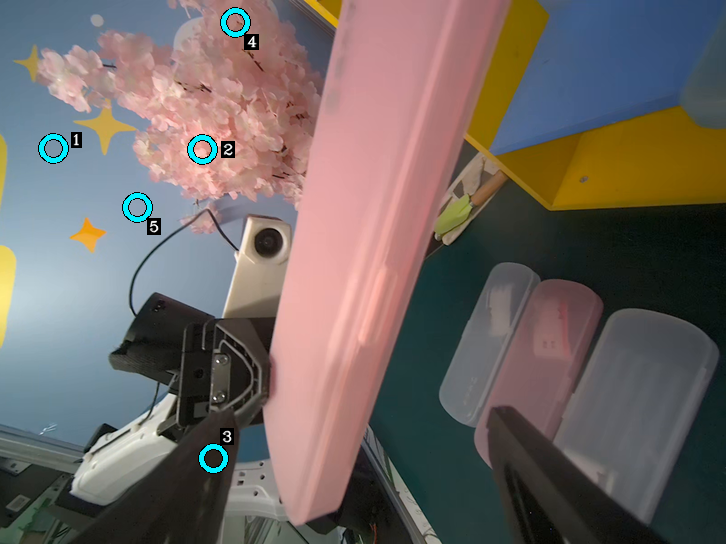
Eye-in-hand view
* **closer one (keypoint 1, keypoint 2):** Keypoint 2
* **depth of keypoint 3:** 8.1 centimeters
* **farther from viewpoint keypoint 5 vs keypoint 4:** Keypoint 5
